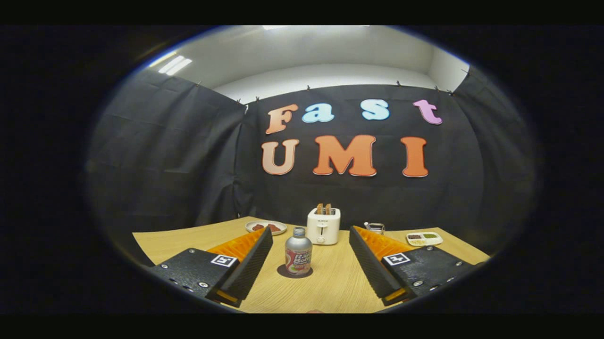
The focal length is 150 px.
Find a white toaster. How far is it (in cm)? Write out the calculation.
Position in the image: (322, 224)
Edges: (306, 224), (339, 227)
Apparent span = √((339 − 306)² + (227 − 224)²) = 33 px
Physical span ≈ 12.9 cm
Distance from the camera = focal length × physical span / apparent span = 150 × 12.9 / 33 = 58.6 cm
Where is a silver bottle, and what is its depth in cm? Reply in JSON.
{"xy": [298, 245], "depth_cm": 33.9}
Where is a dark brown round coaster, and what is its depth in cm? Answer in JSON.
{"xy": [281, 270], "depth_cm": 36.6}
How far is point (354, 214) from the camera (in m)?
0.84
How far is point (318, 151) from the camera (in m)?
0.95
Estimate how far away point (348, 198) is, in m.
0.86
